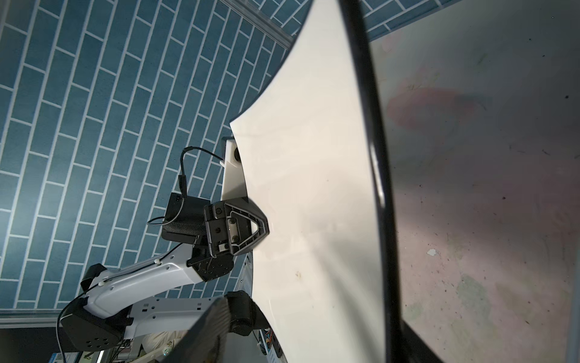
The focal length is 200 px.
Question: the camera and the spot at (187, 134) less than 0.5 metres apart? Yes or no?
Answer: No

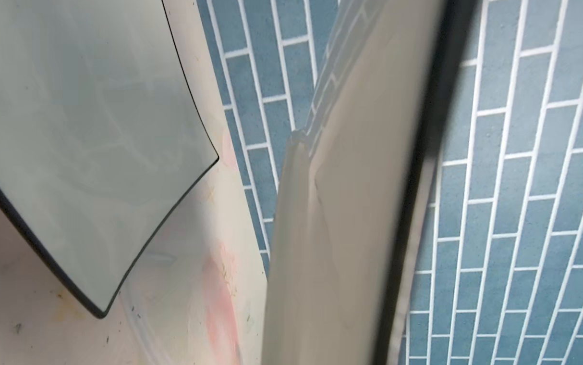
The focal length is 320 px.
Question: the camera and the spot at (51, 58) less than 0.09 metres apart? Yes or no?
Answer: No

